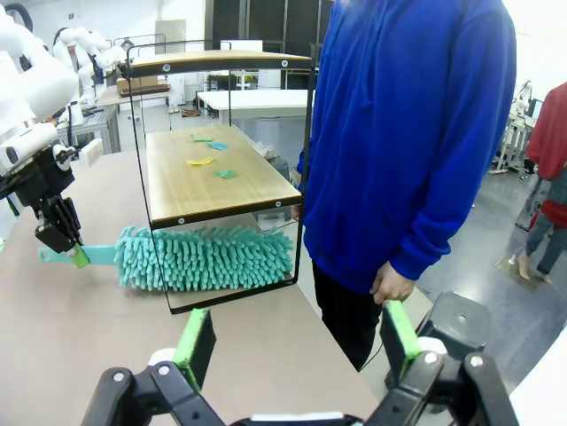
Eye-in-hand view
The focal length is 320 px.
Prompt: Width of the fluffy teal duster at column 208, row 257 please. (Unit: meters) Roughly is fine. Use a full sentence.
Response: The true width of the fluffy teal duster at column 208, row 257 is 0.10 m.

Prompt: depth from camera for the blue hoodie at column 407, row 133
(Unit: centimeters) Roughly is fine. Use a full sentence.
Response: Relative to the camera, the blue hoodie at column 407, row 133 sits at a depth of 44 cm.

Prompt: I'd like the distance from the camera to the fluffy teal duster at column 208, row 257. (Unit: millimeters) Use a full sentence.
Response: The fluffy teal duster at column 208, row 257 lies at roughly 475 mm from the camera.

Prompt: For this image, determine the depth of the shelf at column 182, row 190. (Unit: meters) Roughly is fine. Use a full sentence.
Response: The shelf at column 182, row 190 appears at a camera distance of 0.43 m.

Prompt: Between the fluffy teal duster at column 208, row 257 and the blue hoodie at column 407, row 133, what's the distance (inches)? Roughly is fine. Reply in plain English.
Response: Straight-line distance, the fluffy teal duster at column 208, row 257 to the blue hoodie at column 407, row 133: 14 in.

